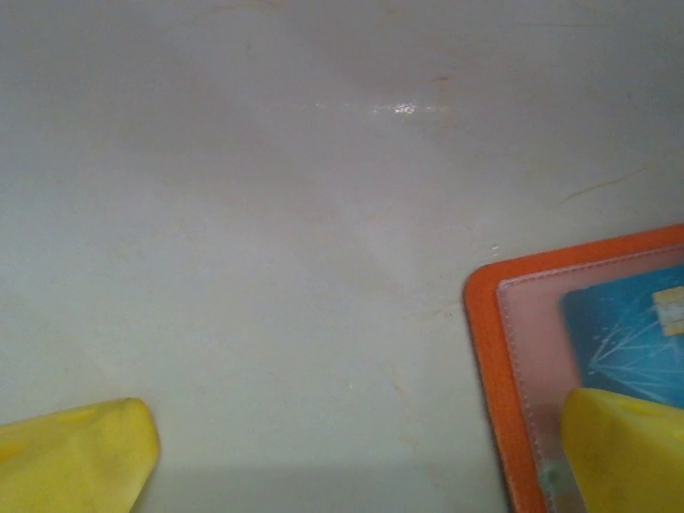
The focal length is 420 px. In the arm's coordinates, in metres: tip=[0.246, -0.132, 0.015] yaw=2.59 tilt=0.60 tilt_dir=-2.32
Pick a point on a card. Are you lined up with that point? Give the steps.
Card: pixel (625, 331)
Going straight down, the gripper lands at: (347, 409)
Gap right in the image ≈ 0.069 m
Gap up in the image ≈ 0.016 m
Image right, in the arm's axes = (cos(yaw), sin(yaw)) = (cos(2.59), sin(2.59)) = (-0.852, 0.524)
Image up, in the arm's axes = (-sin(yaw), cos(yaw)) = (-0.524, -0.852)
Move = gap right × image right + gap up × image up = 0.069 × (-0.852, 0.524) + 0.016 × (-0.524, -0.852) = (-0.067, 0.023) m
New position = tip + move = (0.246, -0.132) + (-0.067, 0.023) = (0.179, -0.109) m
Length of the move = √((-0.067)² + 0.023²) = 0.071 m
Lined up (within 0.02 m)? 0.071 ≥ 0.02, so no
